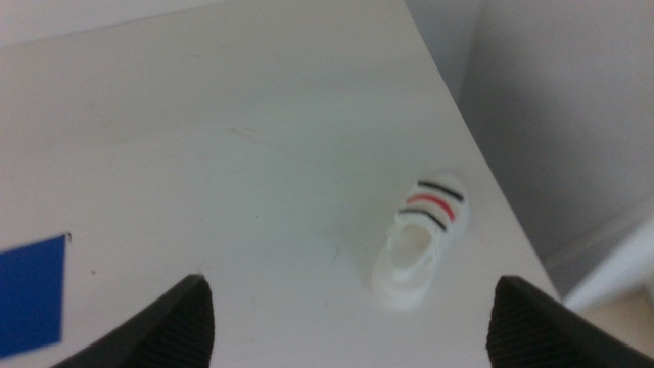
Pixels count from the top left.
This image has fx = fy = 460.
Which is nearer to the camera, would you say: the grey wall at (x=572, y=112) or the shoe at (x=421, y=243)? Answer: the shoe
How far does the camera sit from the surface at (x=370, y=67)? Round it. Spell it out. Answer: fifty-two centimetres
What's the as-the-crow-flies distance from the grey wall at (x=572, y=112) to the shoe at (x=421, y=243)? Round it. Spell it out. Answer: thirty centimetres
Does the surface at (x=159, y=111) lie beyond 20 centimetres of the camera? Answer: yes
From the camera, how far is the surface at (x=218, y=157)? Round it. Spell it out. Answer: forty-eight centimetres
